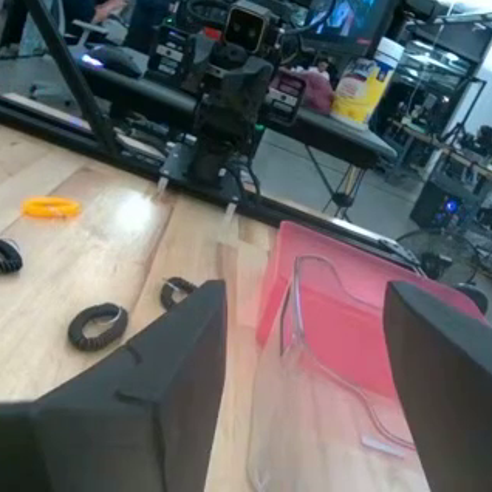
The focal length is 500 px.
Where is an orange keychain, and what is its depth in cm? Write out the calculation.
Pixel: (42, 206)
Endpoints: (23, 207), (79, 207)
Span in the image = 79 - 23 = 56 px
True span: about 5.7 cm
Distance = focal length * true span / span in the image = 500 * 5.7 / 56 = 50.9 cm
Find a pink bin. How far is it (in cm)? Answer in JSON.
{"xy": [355, 311], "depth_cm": 43.1}
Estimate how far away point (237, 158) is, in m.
0.807
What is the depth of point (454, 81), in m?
5.030
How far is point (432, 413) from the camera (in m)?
0.084
